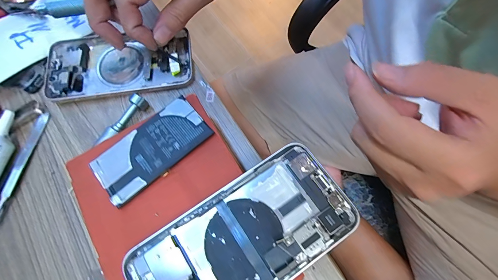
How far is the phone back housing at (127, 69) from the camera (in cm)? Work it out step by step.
Edge pixels: (45, 75), (192, 57)
True span ≈ 15.1 cm
Span in pixels = sqrt((192 - 45)^2 + (75 - 57)^2) = 148 px
Focal length ≈ 270 px
Distance = focal length * true span / span in pixels = 270 * 15.1 / 148 = 27.5 cm
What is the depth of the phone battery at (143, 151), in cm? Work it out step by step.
Edge pixels: (102, 187), (199, 114)
True span ≈ 9.2 cm
Span in pixels = sqrt((199 - 102)^2 + (187 - 114)^2) = 121 px
Distance = focal length * true span / span in pixels = 270 * 9.2 / 121 = 20.5 cm
